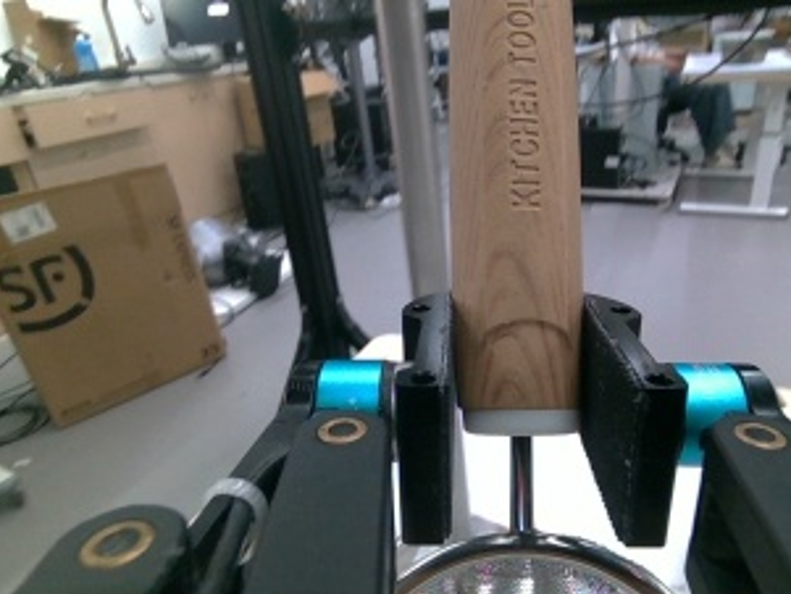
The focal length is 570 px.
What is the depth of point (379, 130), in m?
3.610
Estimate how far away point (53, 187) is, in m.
1.436
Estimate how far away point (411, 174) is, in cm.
24.5
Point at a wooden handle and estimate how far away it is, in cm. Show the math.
Location: (511, 72)
Edges: (454, 219), (580, 216)
Size in the image = sqrt((580 - 454)^2 + (219 - 216)^2) = 126 px
Real size: about 2.3 cm
Distance = focal length * real size / size in the image = 570 * 2.3 / 126 = 10.4 cm
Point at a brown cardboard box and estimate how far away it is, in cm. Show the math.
Location: (82, 253)
Edges: (56, 188), (145, 390)
Size in the image = sqrt((145 - 56)^2 + (390 - 188)^2) = 221 px
Real size: about 63.0 cm
Distance = focal length * real size / size in the image = 570 * 63.0 / 221 = 162.5 cm
